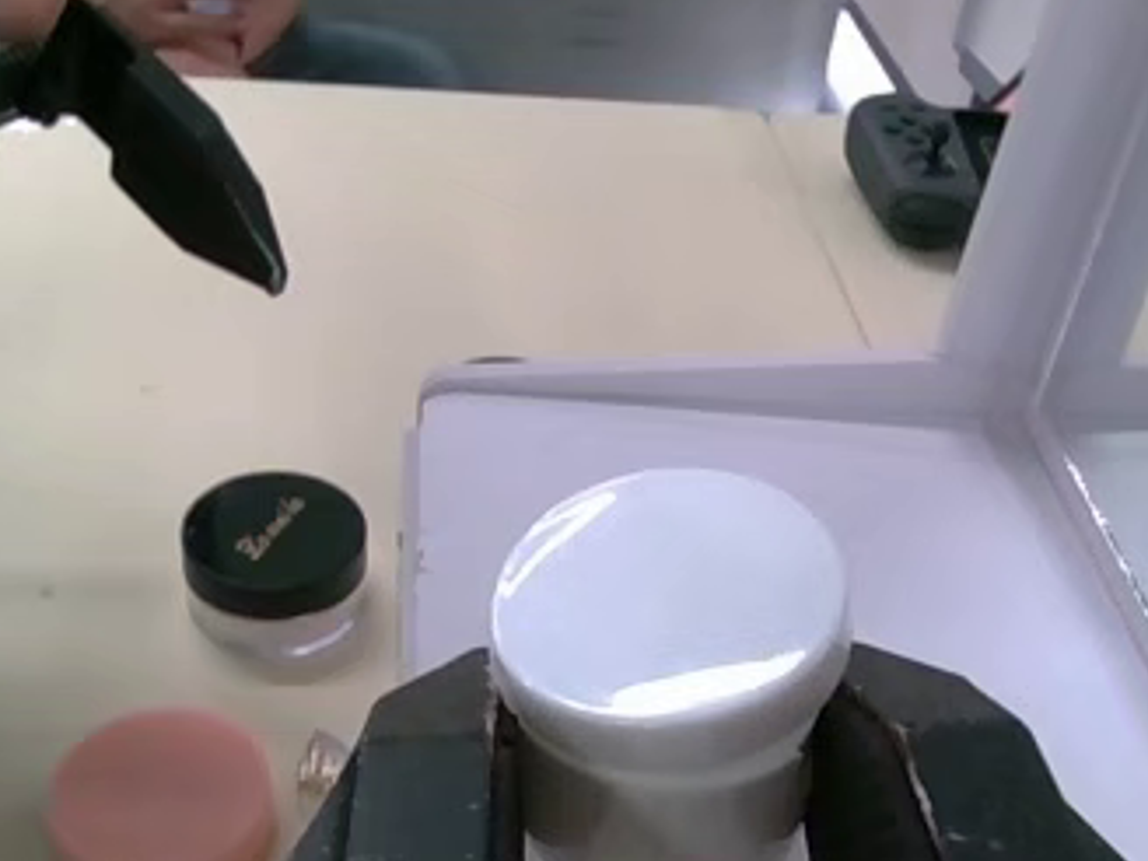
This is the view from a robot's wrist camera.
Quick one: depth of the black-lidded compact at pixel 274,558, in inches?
I'd say 14.9in.
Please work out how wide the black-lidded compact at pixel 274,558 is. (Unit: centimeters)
The black-lidded compact at pixel 274,558: about 5.0cm.
